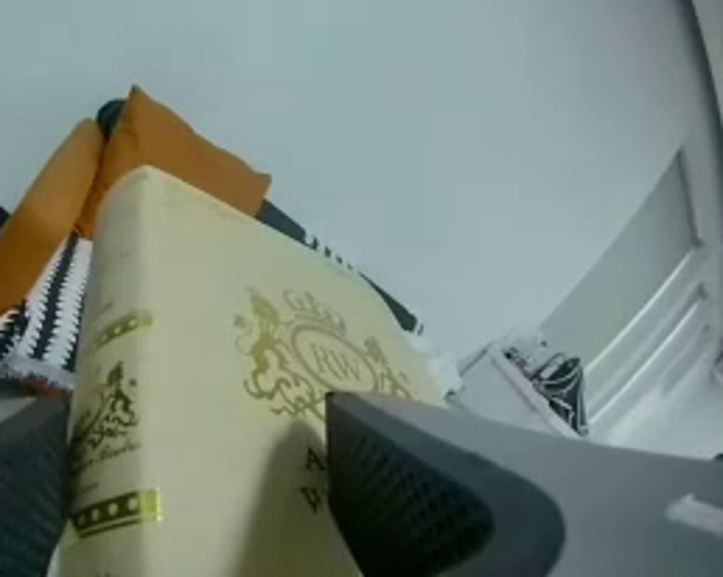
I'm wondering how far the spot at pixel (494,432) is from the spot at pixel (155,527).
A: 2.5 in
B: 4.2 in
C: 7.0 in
A: 2.5 in
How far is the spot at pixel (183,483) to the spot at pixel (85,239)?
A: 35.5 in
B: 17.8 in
A: 35.5 in
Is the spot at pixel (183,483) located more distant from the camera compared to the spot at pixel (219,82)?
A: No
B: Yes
A: No
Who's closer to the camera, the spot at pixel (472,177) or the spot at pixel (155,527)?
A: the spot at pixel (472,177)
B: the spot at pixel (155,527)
B: the spot at pixel (155,527)
